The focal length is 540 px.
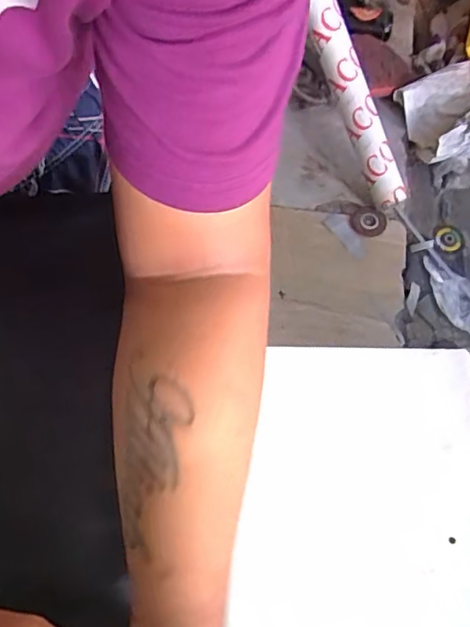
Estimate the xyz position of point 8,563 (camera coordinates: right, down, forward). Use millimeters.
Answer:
(-199, 220, 456)

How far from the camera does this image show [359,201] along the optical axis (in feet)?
5.30

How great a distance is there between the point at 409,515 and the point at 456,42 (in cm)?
185.5

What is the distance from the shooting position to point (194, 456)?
0.30 m

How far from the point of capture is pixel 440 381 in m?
0.60

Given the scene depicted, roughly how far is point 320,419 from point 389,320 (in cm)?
86.6

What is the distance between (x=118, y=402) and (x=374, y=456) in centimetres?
37.1

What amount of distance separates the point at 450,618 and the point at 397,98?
160.3 centimetres

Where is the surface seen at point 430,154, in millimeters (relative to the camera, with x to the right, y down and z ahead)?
(588, -475, 1705)

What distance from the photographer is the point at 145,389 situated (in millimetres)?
322

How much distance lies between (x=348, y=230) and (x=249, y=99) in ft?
4.42

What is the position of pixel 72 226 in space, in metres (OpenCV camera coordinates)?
(-0.178, -0.095, 0.597)

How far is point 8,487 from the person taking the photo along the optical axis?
499mm

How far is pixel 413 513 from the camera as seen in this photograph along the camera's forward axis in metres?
0.57

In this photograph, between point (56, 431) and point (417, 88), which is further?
point (417, 88)

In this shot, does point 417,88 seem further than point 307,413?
Yes

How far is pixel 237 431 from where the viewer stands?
0.32m

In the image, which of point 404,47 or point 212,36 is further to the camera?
point 404,47

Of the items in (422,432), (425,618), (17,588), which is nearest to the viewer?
(17,588)

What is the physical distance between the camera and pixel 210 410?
313 millimetres

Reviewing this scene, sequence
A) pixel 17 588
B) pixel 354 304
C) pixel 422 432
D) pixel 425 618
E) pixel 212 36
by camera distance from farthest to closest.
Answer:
1. pixel 354 304
2. pixel 422 432
3. pixel 425 618
4. pixel 17 588
5. pixel 212 36

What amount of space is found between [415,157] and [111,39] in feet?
5.52

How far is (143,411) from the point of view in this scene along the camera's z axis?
318mm
